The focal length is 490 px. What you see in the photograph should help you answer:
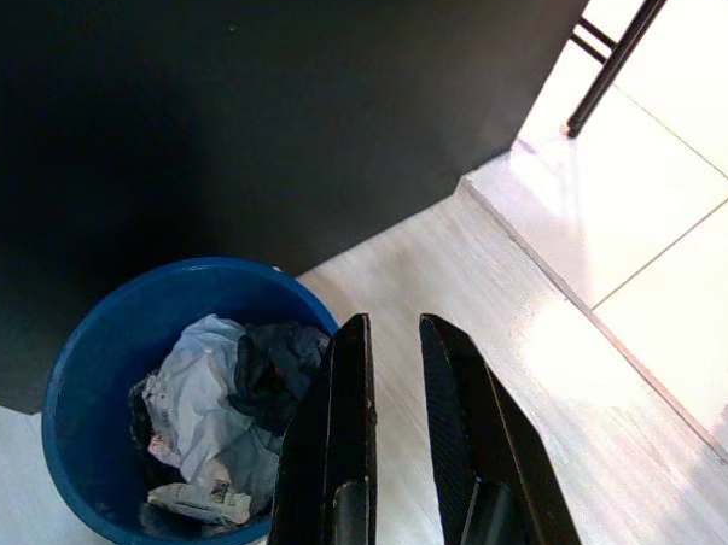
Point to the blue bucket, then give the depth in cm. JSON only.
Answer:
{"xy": [86, 381], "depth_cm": 50.4}

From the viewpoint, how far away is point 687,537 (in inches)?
26.61

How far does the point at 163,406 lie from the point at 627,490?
0.635 meters

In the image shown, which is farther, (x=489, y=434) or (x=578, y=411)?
(x=578, y=411)

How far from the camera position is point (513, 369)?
758 mm

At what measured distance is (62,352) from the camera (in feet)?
1.543

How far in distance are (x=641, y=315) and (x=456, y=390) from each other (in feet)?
2.849

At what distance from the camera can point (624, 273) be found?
85.9 centimetres

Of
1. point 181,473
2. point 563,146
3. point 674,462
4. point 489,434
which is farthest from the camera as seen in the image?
point 563,146

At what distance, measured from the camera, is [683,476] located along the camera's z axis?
2.336 feet

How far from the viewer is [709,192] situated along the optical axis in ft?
3.164

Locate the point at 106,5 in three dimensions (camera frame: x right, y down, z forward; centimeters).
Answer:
(-15.9, -16.6, 29.9)

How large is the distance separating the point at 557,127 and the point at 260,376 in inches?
30.72

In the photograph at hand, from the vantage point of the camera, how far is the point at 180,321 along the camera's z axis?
0.584 metres

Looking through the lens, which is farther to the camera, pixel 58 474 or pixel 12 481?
pixel 12 481

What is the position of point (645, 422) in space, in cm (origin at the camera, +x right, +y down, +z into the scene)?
(42.3, 22.6, 74.3)

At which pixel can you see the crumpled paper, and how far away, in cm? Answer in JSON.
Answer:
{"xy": [201, 398], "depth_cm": 54.3}

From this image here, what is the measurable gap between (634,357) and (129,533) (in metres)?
0.738

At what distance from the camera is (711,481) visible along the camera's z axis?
28.08 inches
